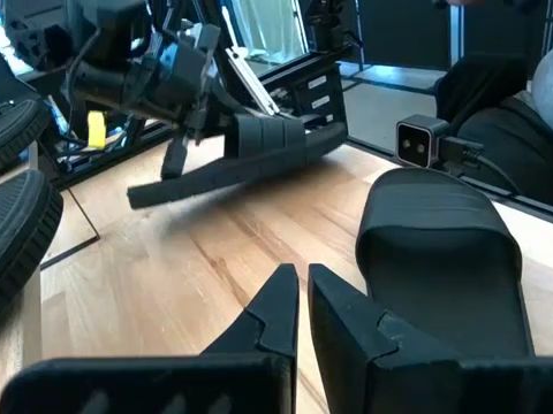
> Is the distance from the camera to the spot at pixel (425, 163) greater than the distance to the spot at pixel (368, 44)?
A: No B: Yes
A: No
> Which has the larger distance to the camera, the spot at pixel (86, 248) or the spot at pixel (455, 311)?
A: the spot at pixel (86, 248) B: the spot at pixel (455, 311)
A: the spot at pixel (86, 248)
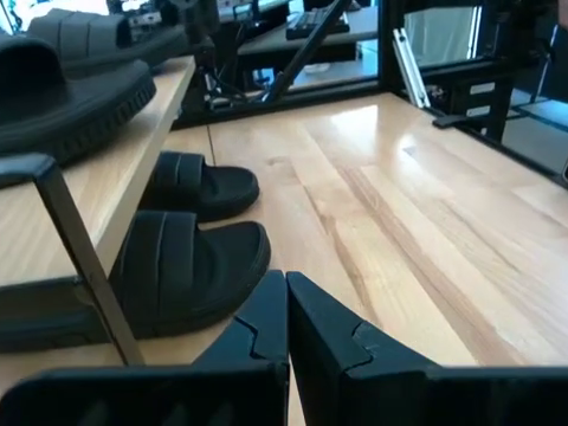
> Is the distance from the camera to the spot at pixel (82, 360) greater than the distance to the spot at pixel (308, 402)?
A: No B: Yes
B: Yes
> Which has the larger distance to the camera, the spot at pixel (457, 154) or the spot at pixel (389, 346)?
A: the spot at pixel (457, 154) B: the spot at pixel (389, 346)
A: the spot at pixel (457, 154)
